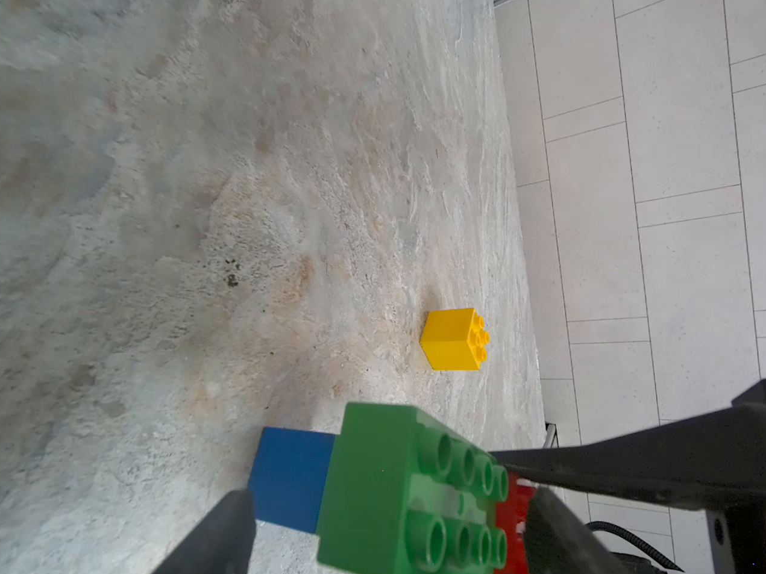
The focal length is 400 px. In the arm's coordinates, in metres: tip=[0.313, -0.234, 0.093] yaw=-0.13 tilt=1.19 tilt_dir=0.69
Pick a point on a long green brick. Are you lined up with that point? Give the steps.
Long green brick: at (391, 494)
Where the gripper would land if lowered vertically: (389, 501)
Offset right in the image ≈ -0.016 m
Offset up in the image ≈ 0.006 m
Image right, in the arm's axes = (cos(yaw), sin(yaw)) = (cos(-0.13), sin(-0.13)) = (0.992, -0.130)
Image up, in the arm's axes = (-sin(yaw), cos(yaw)) = (0.130, 0.992)
Move = offset right × image right + offset up × image up = -0.016 × (0.992, -0.130) + 0.006 × (0.130, 0.992) = (-0.015, 0.008) m
Target = tip + move = (0.313, -0.234) + (-0.015, 0.008) = (0.298, -0.226) m
Distance to move = √((-0.015)² + 0.008²) = 0.017 m
Lined up (within 0.02 m)? 0.017 < 0.02, so yes
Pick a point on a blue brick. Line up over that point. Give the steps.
Blue brick: at (290, 481)
Where the gripper would land if lowered vertically: (389, 501)
Offset right in the image ≈ 0.028 m, after correcting for the viewing angle (in raw pixels, the point is left of the landing spot)
Offset up in the image ≈ -0.004 m
Image right, in the arm's axes = (cos(yaw), sin(yaw)) = (cos(-0.13), sin(-0.13)) = (0.992, -0.130)
Image up, in the arm's axes = (-sin(yaw), cos(yaw)) = (0.130, 0.992)
Move = offset right × image right + offset up × image up = 0.028 × (0.992, -0.130) + (-0.004) × (0.130, 0.992) = (0.027, -0.008) m
Target = tip + move = (0.313, -0.234) + (0.027, -0.008) = (0.340, -0.242) m
Distance to move = √(0.027² + (-0.008)²) = 0.028 m
Already lined up (within 0.02 m)? 0.028 ≥ 0.02, so no
